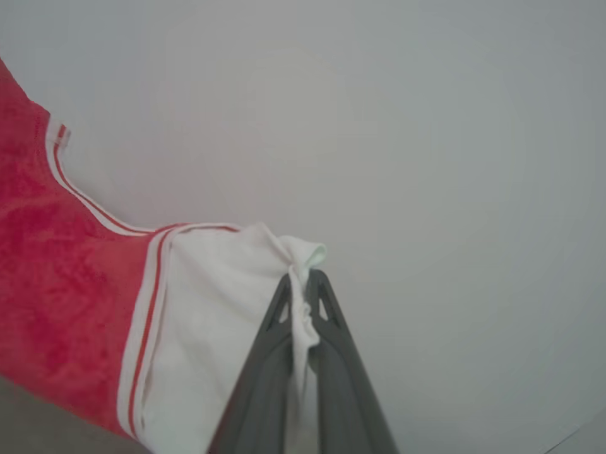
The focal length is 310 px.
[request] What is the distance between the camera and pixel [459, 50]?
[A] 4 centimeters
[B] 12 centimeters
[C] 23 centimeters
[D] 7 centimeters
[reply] [C]
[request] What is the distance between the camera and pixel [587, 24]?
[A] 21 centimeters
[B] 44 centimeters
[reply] [A]
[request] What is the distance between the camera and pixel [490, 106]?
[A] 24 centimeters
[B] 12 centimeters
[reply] [A]
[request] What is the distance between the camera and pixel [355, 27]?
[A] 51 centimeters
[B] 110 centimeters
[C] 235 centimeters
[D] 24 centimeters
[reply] [D]
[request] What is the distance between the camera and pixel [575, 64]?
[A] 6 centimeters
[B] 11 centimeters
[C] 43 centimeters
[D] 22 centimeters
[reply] [D]
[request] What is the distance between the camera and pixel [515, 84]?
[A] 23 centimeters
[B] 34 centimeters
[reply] [A]
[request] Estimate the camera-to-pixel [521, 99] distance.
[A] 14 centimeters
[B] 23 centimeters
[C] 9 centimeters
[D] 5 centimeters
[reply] [B]
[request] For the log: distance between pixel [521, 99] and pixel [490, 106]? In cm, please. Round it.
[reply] 2 centimeters.
